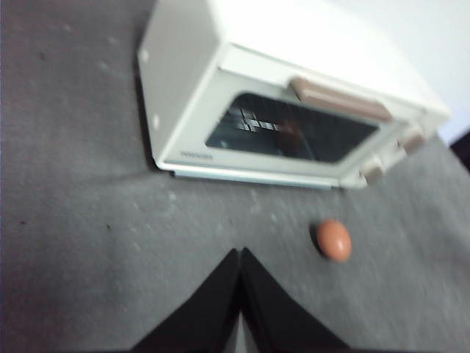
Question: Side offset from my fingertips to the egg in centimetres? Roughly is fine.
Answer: Right 13 cm

